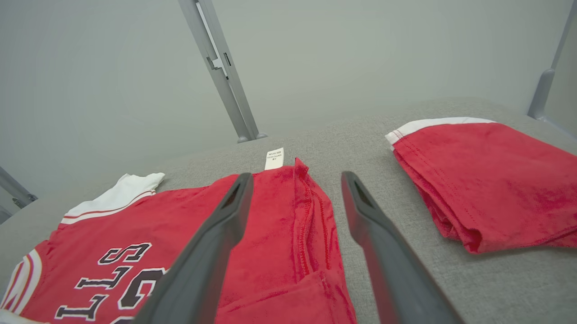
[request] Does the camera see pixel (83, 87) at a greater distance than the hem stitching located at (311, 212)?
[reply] yep
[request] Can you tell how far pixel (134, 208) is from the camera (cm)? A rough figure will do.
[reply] The distance between the lens and pixel (134, 208) is 32 centimeters.
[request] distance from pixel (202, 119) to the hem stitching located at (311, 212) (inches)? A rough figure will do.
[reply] A string stretched from pixel (202, 119) to the hem stitching located at (311, 212) would measure 25 inches.
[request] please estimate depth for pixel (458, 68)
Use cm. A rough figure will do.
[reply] Relative to the camera, pixel (458, 68) sits at a depth of 64 centimeters.
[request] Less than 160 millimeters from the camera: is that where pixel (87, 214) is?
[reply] nope
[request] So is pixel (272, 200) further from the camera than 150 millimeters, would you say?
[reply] yep
